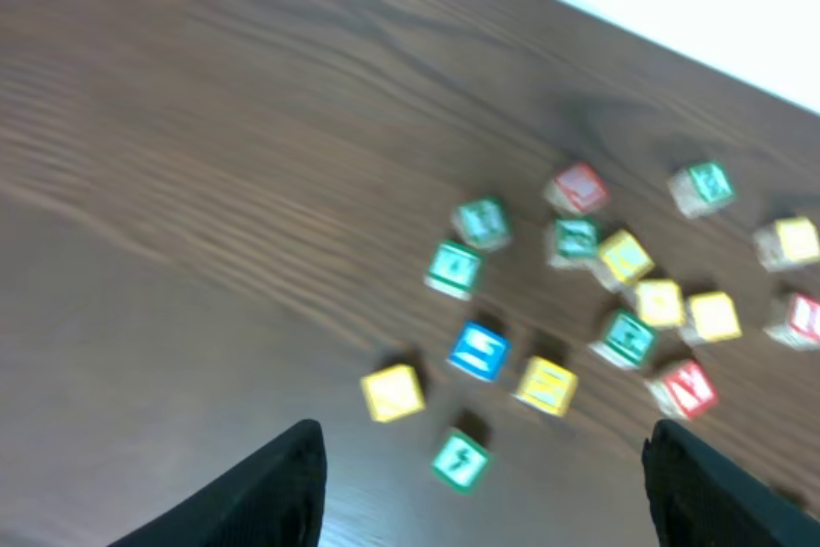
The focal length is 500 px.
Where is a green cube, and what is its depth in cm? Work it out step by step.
Position in the image: (459, 464)
Opposite edges: (447, 482), (475, 441)
Size in the image = sqrt((475 - 447)^2 + (482 - 441)^2) = 50 px
Real size: about 3.1 cm
Distance from the camera = focal length * real size / size in the image = 500 * 3.1 / 50 = 31.0 cm
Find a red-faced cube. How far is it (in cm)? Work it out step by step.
Position in the image: (801, 325)
Opposite edges: (794, 346), (808, 298)
Size in the image = sqrt((808 - 794)^2 + (346 - 298)^2) = 50 px
Real size: about 3.9 cm
Distance from the camera = focal length * real size / size in the image = 500 * 3.9 / 50 = 39.0 cm
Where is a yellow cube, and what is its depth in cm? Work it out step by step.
Position in the image: (392, 389)
Opposite edges: (368, 401), (418, 384)
Size in the image = sqrt((418 - 368)^2 + (401 - 384)^2) = 53 px
Real size: about 3.4 cm
Distance from the camera = focal length * real size / size in the image = 500 * 3.4 / 53 = 32.1 cm
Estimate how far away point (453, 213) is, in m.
0.389
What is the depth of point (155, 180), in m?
0.370
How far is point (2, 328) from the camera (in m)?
0.335
